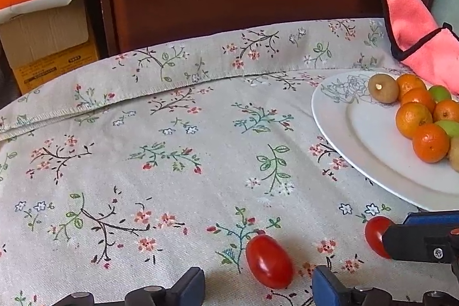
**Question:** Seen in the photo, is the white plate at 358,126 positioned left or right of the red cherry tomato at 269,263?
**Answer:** right

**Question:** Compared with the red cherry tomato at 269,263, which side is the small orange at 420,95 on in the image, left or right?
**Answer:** right

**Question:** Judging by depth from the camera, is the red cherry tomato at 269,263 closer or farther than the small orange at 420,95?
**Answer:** closer

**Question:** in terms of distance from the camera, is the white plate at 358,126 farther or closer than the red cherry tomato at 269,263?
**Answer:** farther

